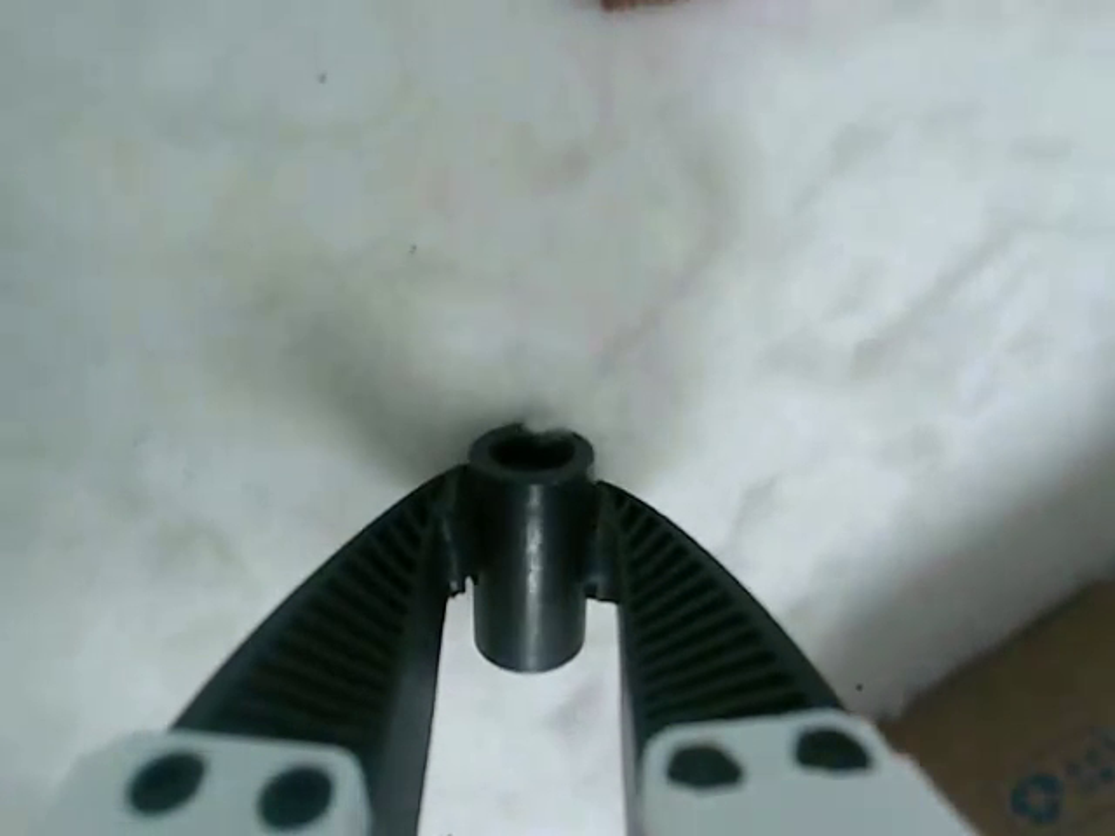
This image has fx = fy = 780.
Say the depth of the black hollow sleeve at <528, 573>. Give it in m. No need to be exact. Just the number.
0.13
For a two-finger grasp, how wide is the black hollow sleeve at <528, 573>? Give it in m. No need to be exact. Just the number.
0.02
